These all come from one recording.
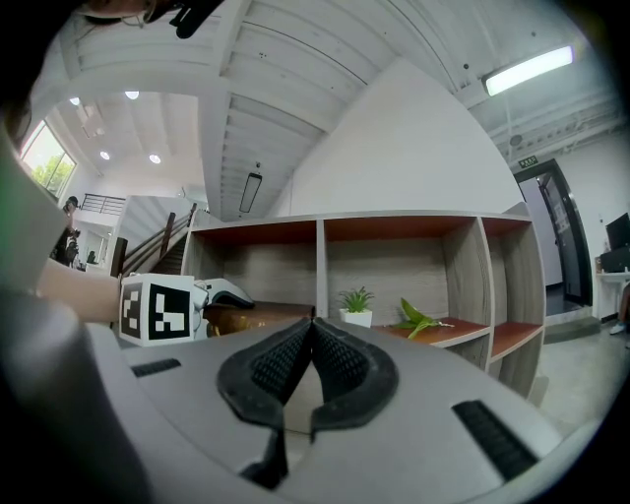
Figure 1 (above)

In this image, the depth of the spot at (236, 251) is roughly 39.9 centimeters.
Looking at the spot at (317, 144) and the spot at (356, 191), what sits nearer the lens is the spot at (356, 191).
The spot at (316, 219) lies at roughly 24.3 centimeters from the camera.
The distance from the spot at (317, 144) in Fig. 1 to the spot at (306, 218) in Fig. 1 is 183.6 centimeters.
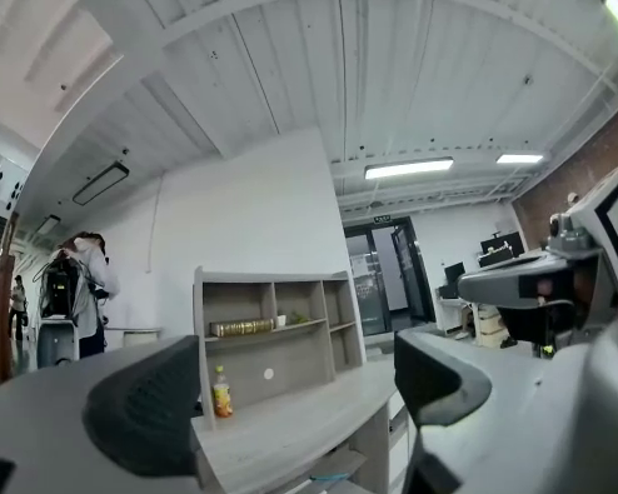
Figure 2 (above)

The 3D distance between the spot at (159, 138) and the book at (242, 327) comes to 215.2 centimeters.
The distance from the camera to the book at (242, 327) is 63.5 centimeters.
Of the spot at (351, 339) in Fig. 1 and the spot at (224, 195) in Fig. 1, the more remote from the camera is the spot at (224, 195) in Fig. 1.
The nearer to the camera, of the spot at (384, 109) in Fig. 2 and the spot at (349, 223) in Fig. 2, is the spot at (384, 109) in Fig. 2.
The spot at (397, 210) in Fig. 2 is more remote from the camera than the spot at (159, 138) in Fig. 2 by 225.5 centimeters.
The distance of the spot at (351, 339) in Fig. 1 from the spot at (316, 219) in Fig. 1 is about 19.6 centimeters.
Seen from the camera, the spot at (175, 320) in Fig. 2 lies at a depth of 135.6 centimeters.
